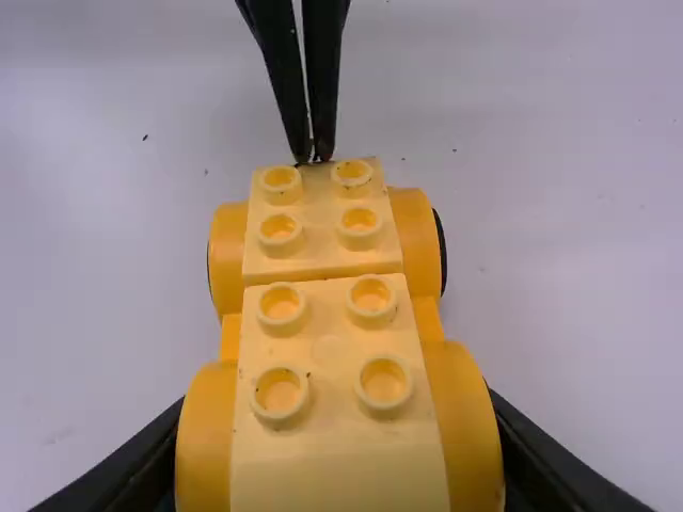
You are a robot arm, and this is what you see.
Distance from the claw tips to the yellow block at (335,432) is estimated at 3 cm.
